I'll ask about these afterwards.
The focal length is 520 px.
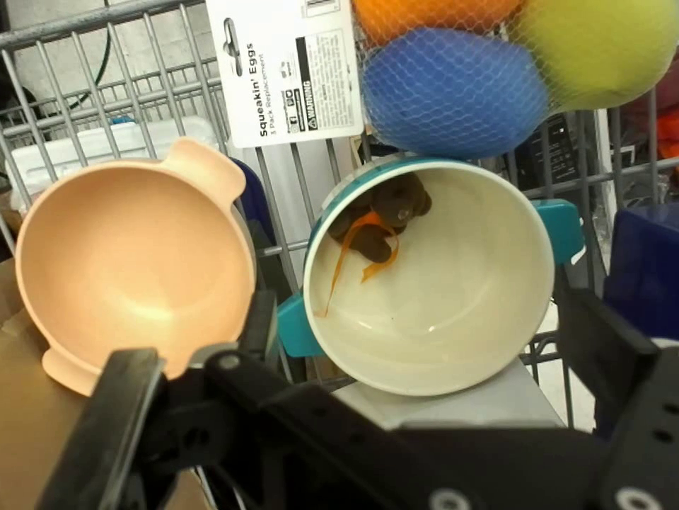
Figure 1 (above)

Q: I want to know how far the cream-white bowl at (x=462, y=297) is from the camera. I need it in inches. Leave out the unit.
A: 12.7
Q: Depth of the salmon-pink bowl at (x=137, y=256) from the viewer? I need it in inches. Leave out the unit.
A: 12.0
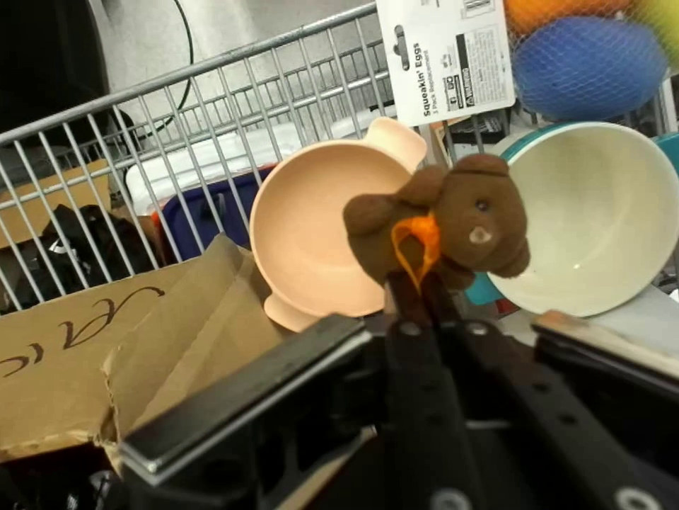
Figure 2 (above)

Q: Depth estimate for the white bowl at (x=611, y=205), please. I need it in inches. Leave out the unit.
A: 14.8
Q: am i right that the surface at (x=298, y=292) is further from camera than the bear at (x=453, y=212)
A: yes
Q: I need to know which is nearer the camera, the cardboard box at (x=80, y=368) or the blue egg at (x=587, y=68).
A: cardboard box
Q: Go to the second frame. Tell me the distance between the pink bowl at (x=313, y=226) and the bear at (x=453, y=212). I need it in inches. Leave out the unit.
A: 9.1
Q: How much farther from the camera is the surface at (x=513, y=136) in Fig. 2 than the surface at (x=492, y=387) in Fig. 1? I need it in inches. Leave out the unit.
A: 2.8
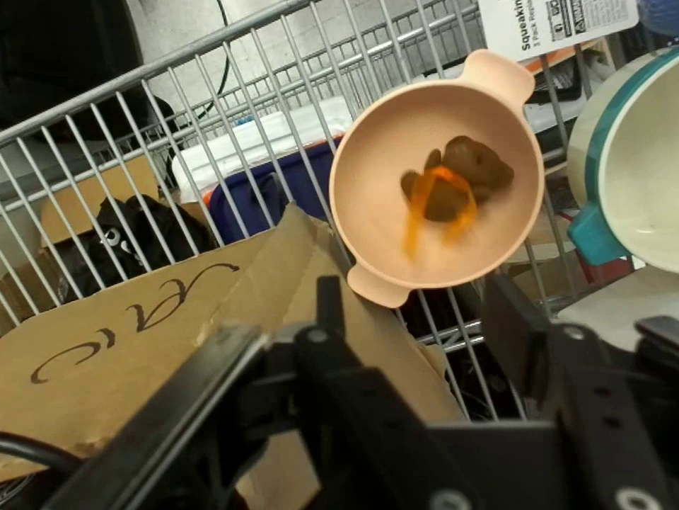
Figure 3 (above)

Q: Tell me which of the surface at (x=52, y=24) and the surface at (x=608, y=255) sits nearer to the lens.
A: surface at (x=608, y=255)
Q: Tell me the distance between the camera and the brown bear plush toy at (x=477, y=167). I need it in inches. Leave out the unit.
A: 12.9
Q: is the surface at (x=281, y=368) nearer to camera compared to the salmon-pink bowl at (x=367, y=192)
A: yes
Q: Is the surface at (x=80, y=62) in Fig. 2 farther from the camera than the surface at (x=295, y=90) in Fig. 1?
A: yes
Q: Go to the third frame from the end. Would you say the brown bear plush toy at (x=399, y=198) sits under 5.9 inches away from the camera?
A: no
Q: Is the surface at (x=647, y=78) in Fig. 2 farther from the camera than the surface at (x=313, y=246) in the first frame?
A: yes
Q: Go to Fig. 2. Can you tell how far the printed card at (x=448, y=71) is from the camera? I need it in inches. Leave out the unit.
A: 13.3
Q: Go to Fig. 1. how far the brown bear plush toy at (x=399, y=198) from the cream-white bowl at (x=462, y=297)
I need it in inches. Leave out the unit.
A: 3.3
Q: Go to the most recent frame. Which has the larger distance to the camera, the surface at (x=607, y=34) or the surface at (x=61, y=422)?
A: surface at (x=607, y=34)
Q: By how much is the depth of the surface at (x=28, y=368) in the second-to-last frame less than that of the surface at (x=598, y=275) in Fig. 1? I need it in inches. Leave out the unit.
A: 1.7
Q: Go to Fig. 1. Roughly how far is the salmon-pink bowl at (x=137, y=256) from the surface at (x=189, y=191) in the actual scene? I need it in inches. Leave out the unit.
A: 2.6
